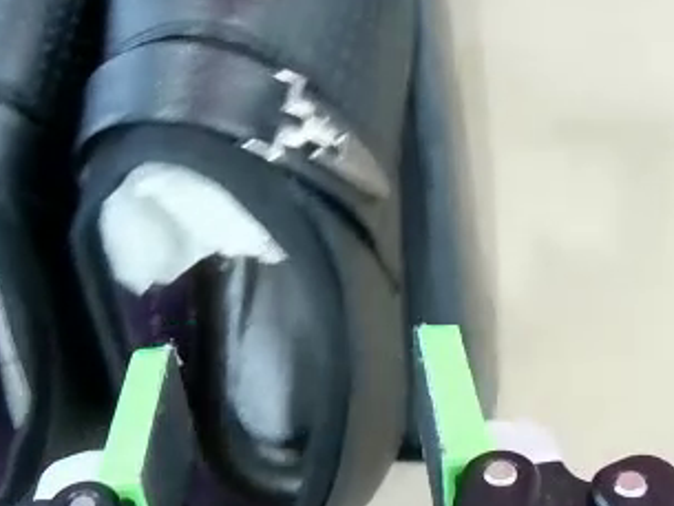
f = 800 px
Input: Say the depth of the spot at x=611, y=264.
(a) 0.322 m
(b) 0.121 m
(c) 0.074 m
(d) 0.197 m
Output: (a) 0.322 m
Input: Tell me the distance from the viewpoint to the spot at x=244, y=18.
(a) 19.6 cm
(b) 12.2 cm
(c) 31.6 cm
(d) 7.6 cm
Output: (a) 19.6 cm
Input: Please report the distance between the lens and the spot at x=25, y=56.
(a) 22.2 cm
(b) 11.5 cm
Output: (a) 22.2 cm
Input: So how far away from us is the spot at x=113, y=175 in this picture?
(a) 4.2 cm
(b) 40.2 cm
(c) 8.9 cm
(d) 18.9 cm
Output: (d) 18.9 cm
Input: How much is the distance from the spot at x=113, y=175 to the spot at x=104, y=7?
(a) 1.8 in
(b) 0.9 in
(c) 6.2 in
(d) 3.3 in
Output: (d) 3.3 in
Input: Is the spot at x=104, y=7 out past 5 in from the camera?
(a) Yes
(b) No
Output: (a) Yes
